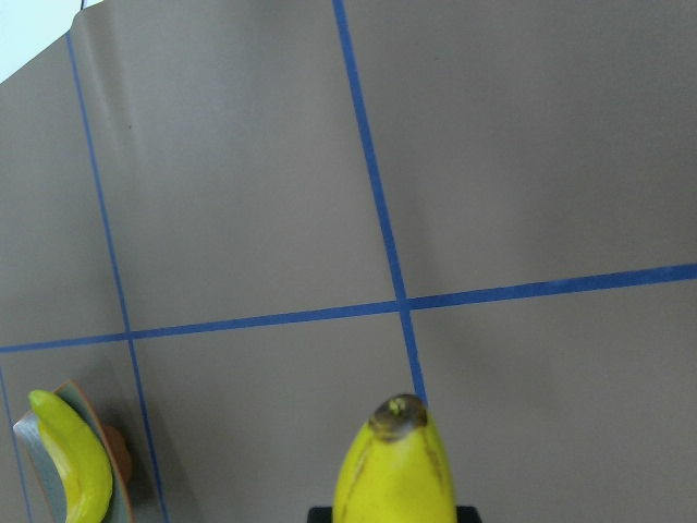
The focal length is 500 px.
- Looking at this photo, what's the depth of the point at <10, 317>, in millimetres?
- 865 mm
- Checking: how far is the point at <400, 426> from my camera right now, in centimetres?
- 13.1 cm
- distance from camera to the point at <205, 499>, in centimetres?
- 64.7 cm
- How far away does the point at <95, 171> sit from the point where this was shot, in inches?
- 27.5 in
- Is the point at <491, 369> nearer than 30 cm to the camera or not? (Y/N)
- N
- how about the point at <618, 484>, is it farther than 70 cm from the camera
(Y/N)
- N
